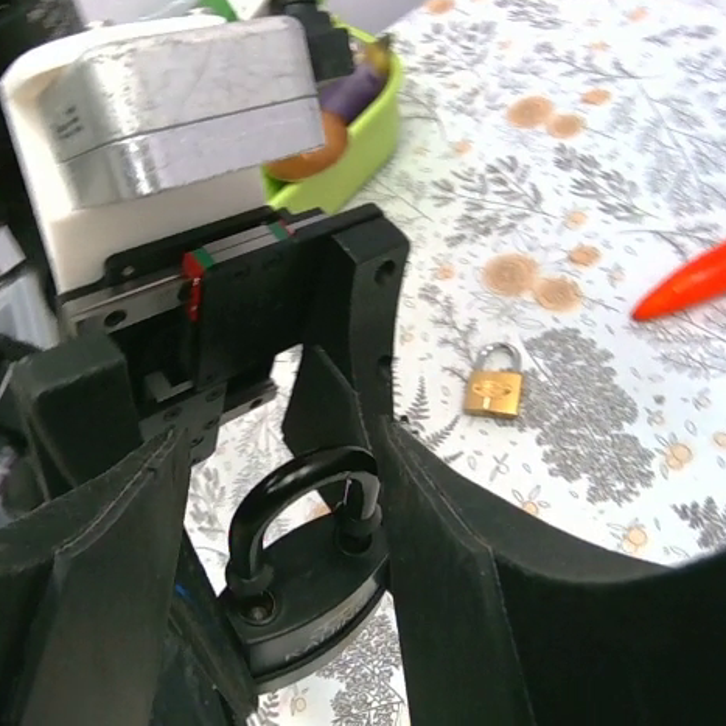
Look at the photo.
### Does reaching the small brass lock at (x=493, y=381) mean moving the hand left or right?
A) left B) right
B)

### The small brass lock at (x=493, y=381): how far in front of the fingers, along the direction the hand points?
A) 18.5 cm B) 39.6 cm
A)

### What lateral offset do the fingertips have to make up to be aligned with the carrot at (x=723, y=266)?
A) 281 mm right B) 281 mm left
A)

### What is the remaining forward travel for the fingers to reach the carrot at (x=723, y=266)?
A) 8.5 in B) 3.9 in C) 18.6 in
A)

